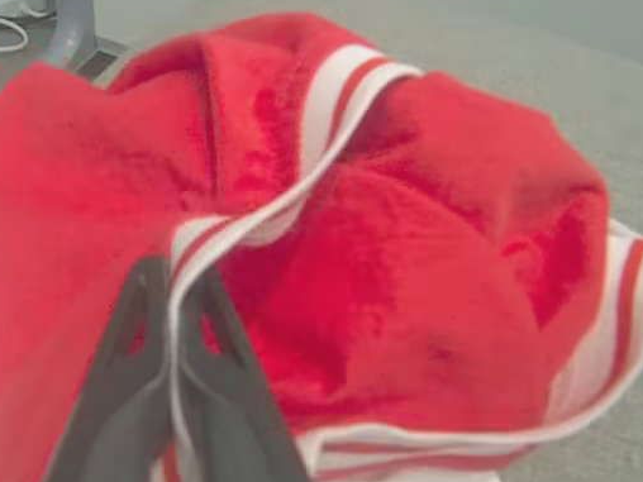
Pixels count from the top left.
Is the spot at pixel 77,208 nearer the camera than the spot at pixel 444,58, or is it the reverse?
A) the spot at pixel 444,58
B) the spot at pixel 77,208

B

In this picture, how far from the camera is the spot at pixel 256,68?
A) 14 cm
B) 25 cm

A

How far away from the viewer does the spot at pixel 171,137 sit?
A) 13 cm
B) 7 cm

A

camera to the spot at pixel 275,49 distance pls
A) 7 cm
B) 14 cm

B

the depth at the spot at pixel 362,439?
A) 6 cm
B) 12 cm

B

